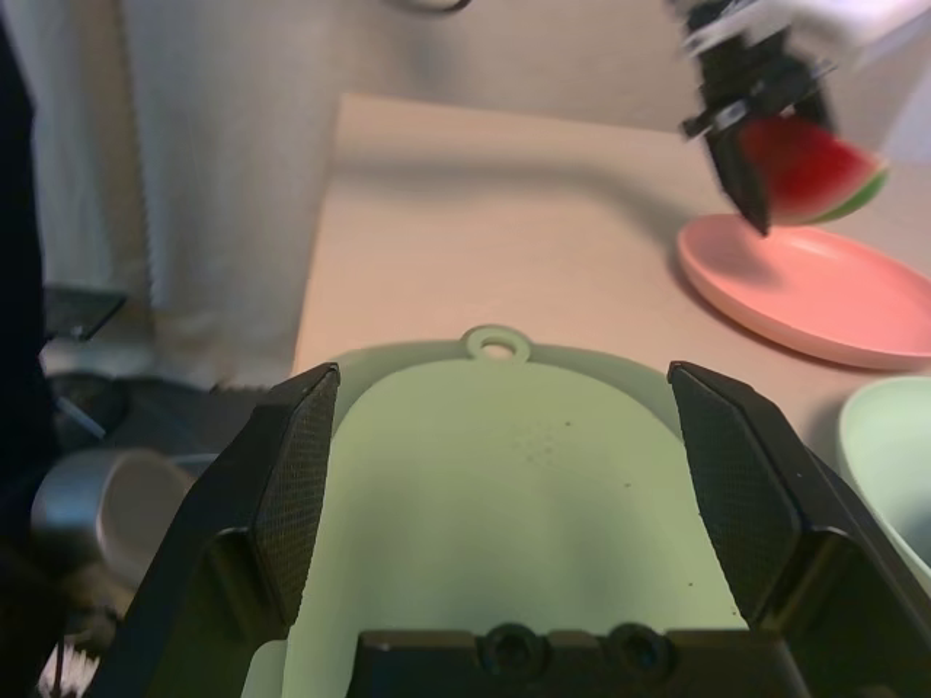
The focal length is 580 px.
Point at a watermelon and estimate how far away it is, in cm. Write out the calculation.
Location: (819, 178)
Edges: (809, 122), (823, 221)
Size in pixels = sqrt((823 - 809)**2 + (221 - 122)**2) = 100 px
Real size ~ 6.2 cm
Depth = focal length * real size / size in pixels = 580 * 6.2 / 100 = 36.0 cm
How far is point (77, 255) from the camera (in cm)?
100.4
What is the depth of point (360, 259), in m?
0.359
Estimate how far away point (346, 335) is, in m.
0.297
